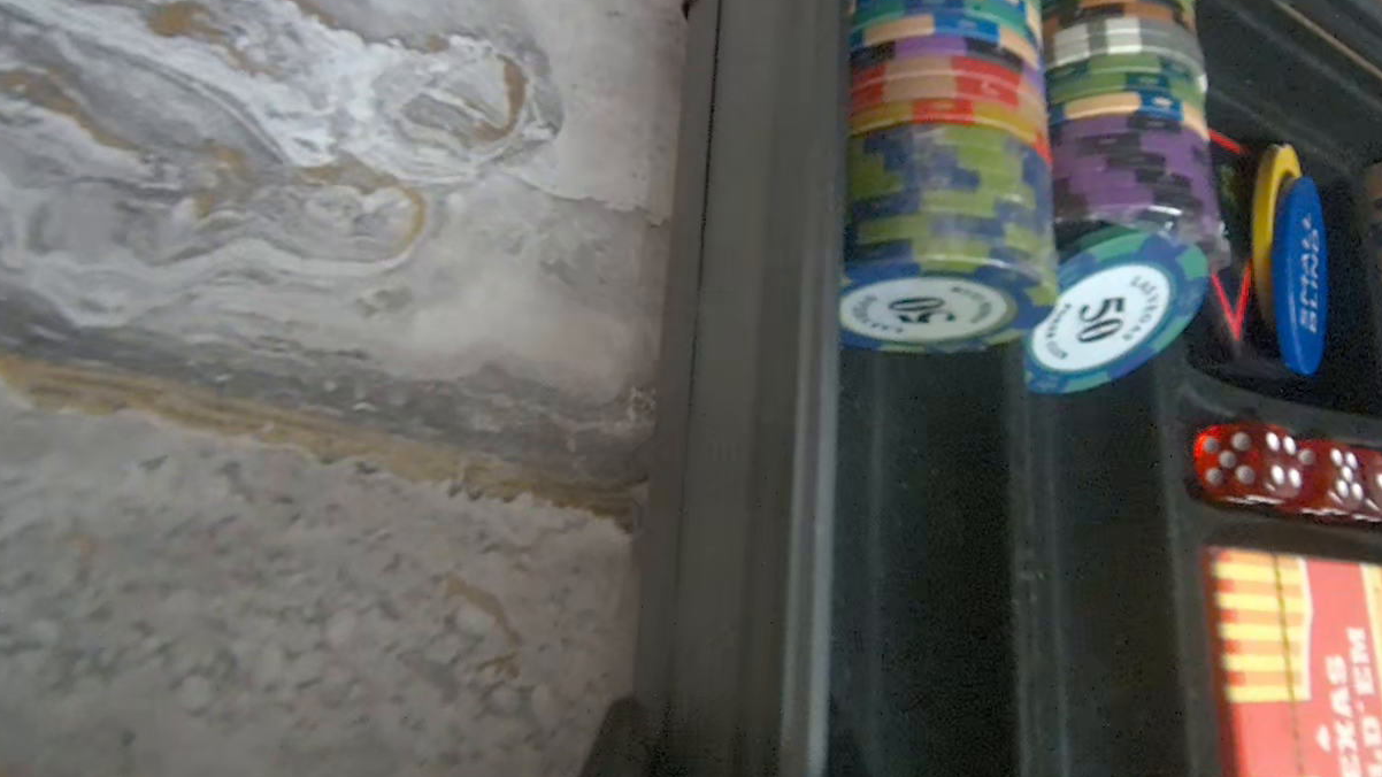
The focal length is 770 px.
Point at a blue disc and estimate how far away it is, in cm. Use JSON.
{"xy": [1298, 231], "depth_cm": 18.8}
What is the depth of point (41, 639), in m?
0.085
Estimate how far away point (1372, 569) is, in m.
0.176
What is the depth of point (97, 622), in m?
0.087
